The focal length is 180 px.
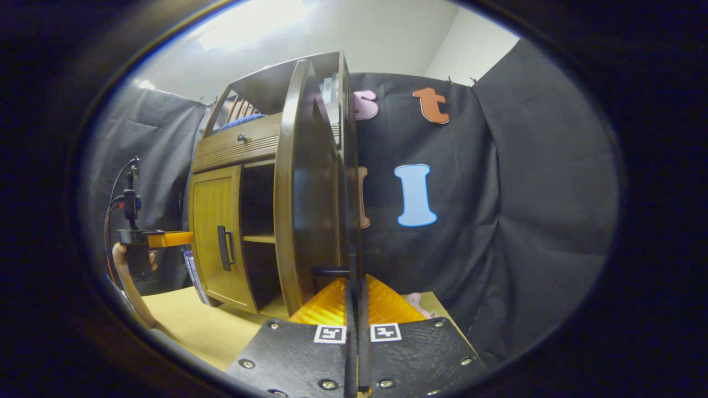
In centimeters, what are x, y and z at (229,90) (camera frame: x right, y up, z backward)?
(-59.3, 60.8, -51.6)

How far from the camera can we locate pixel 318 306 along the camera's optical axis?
0.09 m

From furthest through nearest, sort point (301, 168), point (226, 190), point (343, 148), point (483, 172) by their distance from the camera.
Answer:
1. point (483, 172)
2. point (226, 190)
3. point (343, 148)
4. point (301, 168)

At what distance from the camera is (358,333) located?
0.201ft

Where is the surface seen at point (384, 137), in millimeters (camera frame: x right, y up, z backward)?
(139, 344, -760)

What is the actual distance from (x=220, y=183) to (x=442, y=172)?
2.818 ft

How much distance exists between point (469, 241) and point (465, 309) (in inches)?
19.76

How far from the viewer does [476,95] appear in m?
0.72

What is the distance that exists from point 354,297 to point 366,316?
0.081ft

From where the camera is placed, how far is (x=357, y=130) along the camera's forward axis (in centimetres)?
77.1

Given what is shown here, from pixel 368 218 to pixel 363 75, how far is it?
0.90 meters

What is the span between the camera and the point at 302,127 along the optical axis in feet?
0.39

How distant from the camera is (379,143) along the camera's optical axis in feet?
2.49

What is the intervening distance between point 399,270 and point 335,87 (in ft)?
2.88

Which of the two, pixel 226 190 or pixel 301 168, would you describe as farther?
pixel 226 190

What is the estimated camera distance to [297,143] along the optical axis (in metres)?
0.11

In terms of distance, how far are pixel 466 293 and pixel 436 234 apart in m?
0.47

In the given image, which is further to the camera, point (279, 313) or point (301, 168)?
point (279, 313)

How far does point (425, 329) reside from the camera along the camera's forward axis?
0.179 ft

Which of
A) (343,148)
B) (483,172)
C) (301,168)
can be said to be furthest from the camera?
(483,172)

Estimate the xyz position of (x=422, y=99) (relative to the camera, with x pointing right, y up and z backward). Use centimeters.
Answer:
(36.1, 62.8, -74.6)

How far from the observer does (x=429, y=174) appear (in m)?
0.73

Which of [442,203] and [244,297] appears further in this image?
[442,203]
